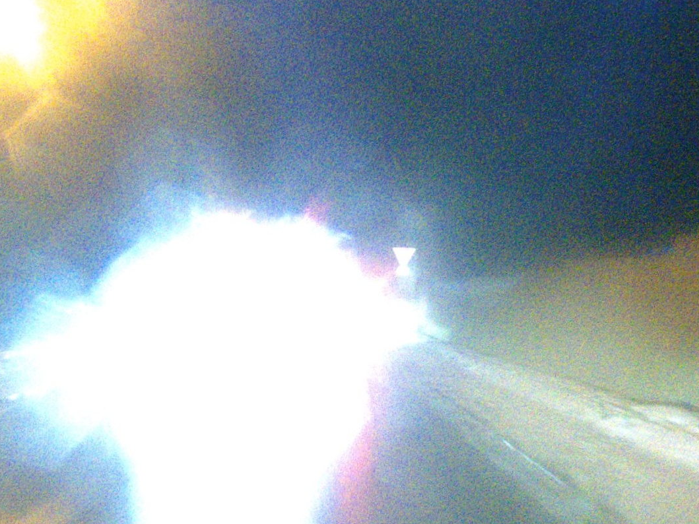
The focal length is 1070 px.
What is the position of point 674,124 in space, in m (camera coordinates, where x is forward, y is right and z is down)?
(41.54, 12.61, -5.07)

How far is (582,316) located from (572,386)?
2.21 metres

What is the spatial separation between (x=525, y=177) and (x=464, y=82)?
557 cm

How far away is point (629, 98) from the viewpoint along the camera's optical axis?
45.2 metres

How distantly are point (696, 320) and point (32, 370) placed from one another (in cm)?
1264

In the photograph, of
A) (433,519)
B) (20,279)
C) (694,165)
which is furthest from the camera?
(20,279)

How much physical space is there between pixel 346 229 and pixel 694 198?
49.0 feet

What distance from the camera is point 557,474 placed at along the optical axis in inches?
363

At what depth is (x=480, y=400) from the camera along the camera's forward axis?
15.7m

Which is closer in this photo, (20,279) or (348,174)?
(348,174)

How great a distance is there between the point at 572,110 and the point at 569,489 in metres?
37.3

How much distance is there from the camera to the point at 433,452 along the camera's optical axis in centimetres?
1096

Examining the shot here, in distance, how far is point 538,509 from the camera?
8.00m

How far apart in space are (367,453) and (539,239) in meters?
30.3

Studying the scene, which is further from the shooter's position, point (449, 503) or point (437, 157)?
point (437, 157)

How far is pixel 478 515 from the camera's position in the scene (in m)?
7.78

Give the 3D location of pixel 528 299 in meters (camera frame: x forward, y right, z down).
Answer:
(23.26, 3.91, 0.79)

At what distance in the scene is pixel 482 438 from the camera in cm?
1193

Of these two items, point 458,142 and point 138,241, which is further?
point 458,142

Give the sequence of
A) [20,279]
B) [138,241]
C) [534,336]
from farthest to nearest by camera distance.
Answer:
[20,279], [138,241], [534,336]

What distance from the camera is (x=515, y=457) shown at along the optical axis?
1047cm

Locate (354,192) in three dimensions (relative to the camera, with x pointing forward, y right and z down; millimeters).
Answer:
(40421, 213, -2500)

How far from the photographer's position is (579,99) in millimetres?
44153
